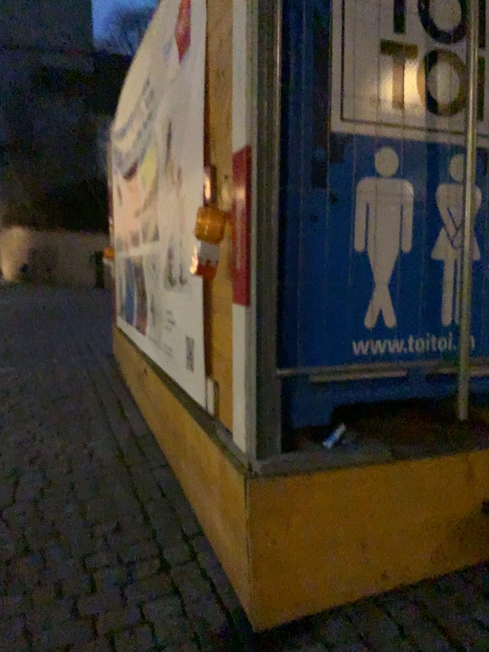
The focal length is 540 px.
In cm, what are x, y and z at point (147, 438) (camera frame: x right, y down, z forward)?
(-62, 77, 352)

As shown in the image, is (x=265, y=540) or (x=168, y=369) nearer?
(x=265, y=540)

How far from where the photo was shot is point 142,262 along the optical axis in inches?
153

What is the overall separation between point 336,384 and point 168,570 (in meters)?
0.97

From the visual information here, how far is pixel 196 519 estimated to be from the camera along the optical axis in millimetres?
2445

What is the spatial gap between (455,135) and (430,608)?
1666mm

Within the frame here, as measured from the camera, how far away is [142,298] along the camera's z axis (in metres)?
3.91

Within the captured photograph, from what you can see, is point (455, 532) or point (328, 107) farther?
point (455, 532)

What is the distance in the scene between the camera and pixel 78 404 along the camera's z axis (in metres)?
4.45

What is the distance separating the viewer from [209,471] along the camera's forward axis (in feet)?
7.07

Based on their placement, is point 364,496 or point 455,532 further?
point 455,532

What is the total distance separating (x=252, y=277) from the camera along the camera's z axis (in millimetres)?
1751

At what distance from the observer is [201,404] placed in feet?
7.52

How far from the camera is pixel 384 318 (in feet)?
6.54

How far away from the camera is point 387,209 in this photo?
195cm

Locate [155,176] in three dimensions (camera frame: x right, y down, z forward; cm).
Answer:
(-53, -87, 329)

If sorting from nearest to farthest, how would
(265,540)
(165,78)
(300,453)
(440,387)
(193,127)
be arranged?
(265,540), (300,453), (440,387), (193,127), (165,78)

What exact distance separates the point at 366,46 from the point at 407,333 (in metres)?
1.02

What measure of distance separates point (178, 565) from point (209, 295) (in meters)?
1.07

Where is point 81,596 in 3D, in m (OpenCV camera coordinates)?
(-0.59, 1.01, 1.98)

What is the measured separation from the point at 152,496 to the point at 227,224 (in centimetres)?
151

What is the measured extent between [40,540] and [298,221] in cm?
175

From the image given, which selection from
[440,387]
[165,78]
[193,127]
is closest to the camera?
[440,387]
